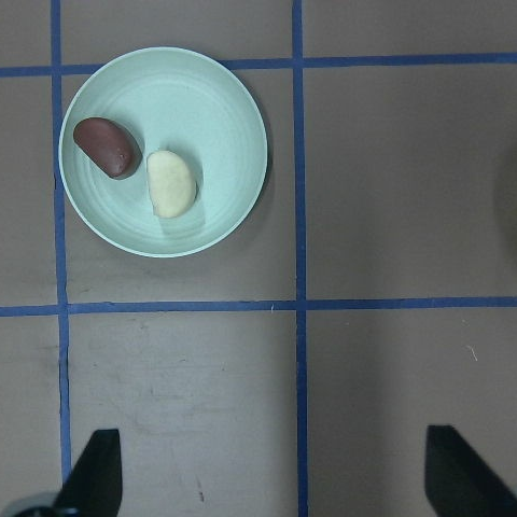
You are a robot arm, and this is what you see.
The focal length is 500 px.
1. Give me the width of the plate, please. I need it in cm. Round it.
That'd be about 20 centimeters.
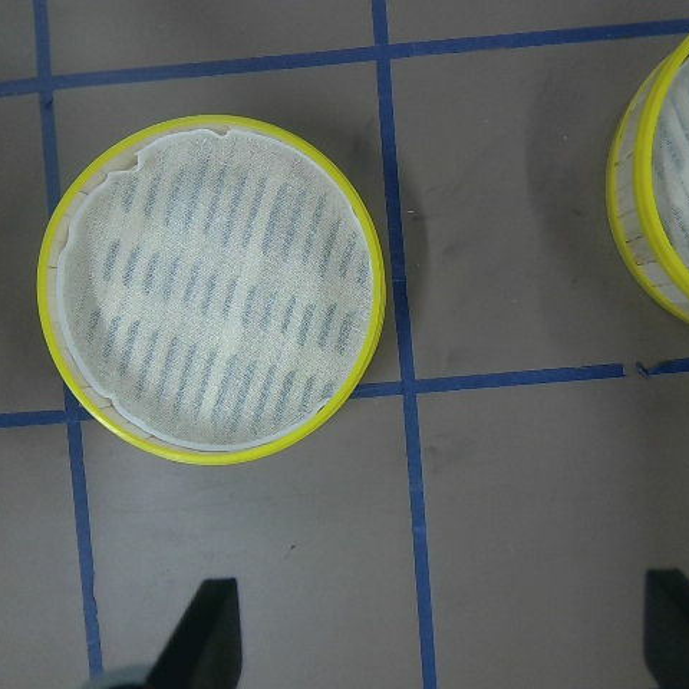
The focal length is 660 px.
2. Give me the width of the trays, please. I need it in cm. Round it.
That'd be about 22 centimeters.
